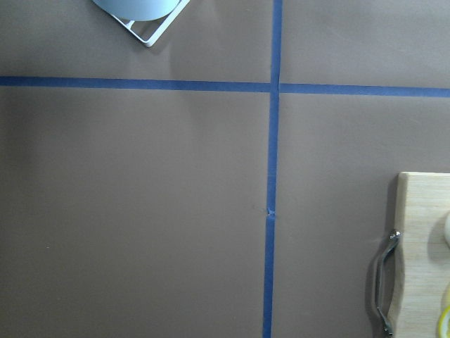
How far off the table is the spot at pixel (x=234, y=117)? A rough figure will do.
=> About 0.00 metres
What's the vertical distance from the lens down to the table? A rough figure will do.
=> About 0.35 metres
